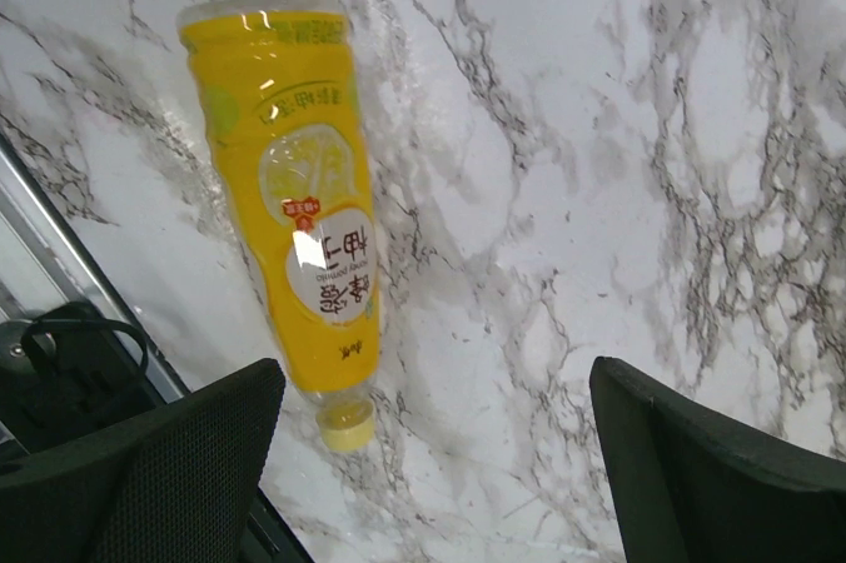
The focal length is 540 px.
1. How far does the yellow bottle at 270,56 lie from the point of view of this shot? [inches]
Approximately 7.9 in.
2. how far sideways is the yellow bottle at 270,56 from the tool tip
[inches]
2.5 in left, more or less.
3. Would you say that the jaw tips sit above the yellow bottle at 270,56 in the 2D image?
No.
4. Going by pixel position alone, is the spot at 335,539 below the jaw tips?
Yes.
